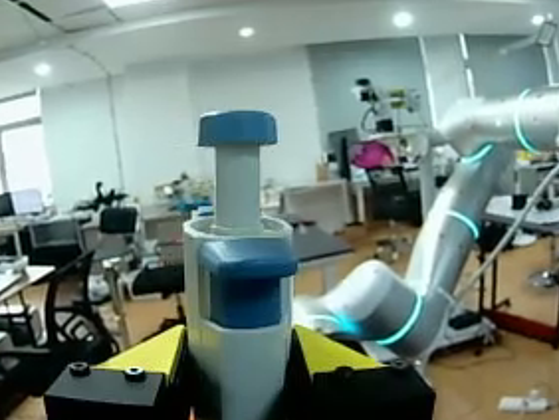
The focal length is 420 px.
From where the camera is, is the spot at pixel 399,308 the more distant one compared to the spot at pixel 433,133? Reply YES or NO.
NO

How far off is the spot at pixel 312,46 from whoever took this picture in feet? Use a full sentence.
The spot at pixel 312,46 sits 17.3 feet from the camera.

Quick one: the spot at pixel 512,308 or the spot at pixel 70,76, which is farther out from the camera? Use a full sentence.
Of the spot at pixel 70,76 and the spot at pixel 512,308, the one farther from the camera is the spot at pixel 70,76.

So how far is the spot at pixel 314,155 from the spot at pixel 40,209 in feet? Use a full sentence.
The segment joining the spot at pixel 314,155 and the spot at pixel 40,209 has a length of 12.4 feet.

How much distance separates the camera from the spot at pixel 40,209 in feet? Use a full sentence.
In camera coordinates, the spot at pixel 40,209 has a depth of 16.7 feet.

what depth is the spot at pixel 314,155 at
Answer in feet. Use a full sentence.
The spot at pixel 314,155 appears at a camera distance of 17.8 feet.

